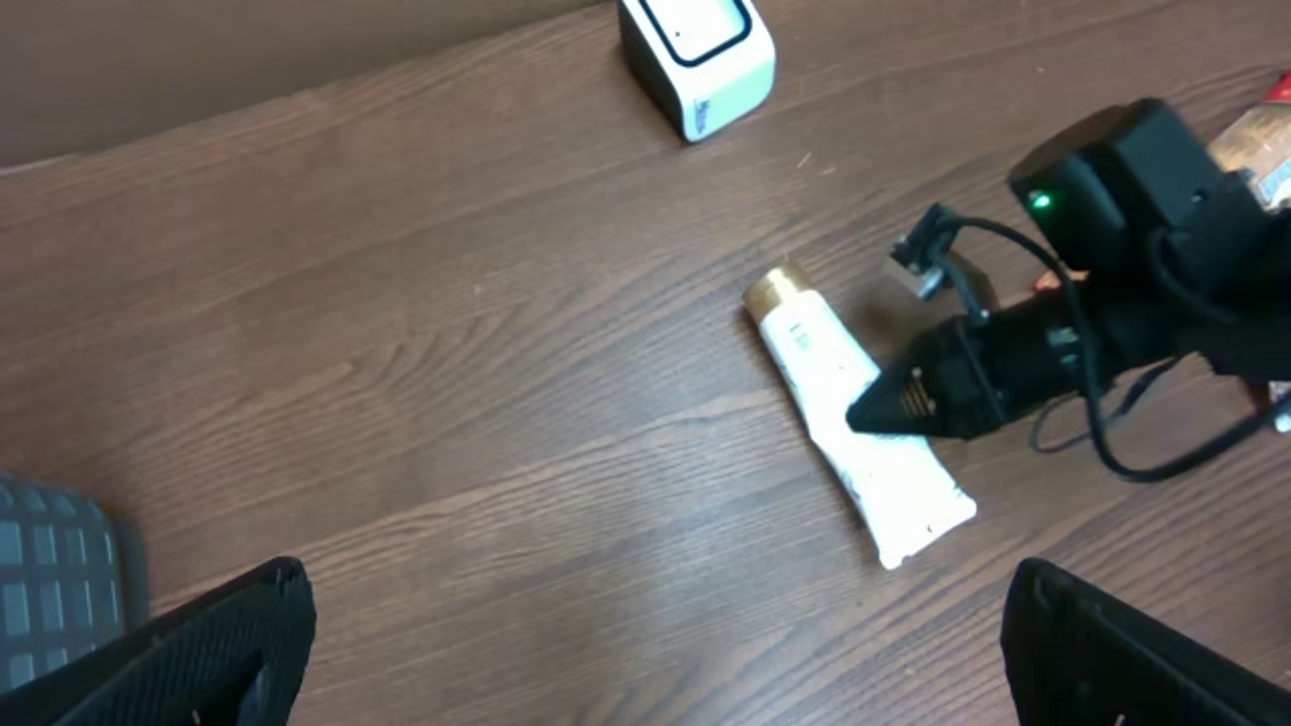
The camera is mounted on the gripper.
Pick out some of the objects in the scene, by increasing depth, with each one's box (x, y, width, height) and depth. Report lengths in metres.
gray plastic basket: [0, 472, 131, 220]; 0.376 m
white tube: [744, 264, 232, 305]; 0.439 m

